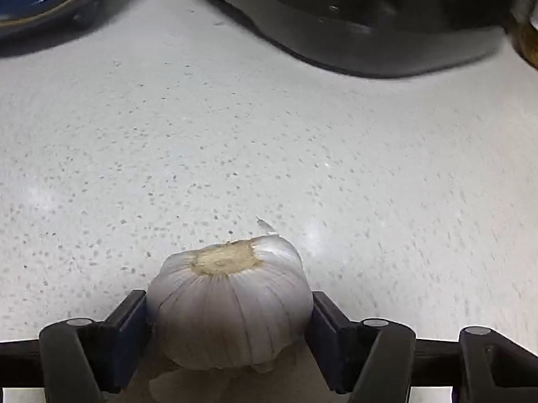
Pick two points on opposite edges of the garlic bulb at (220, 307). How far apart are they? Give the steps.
Real size ≈ 4.5 cm
Opposite edges: (151, 321), (310, 291)
Size in pixels = √((310 - 151)² + (321 - 291)²) = 162 px
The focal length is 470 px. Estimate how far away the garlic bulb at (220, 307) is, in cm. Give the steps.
Distance = focal length × real size / size in pixels = 470 × 4.5 / 162 = 13.1 cm
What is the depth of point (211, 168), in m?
0.24
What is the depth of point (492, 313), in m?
0.18
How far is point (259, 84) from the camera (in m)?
0.30
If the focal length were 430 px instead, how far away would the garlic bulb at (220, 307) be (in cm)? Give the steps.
Distance = focal length × real size / size in pixels = 430 × 4.5 / 162 = 11.9 cm
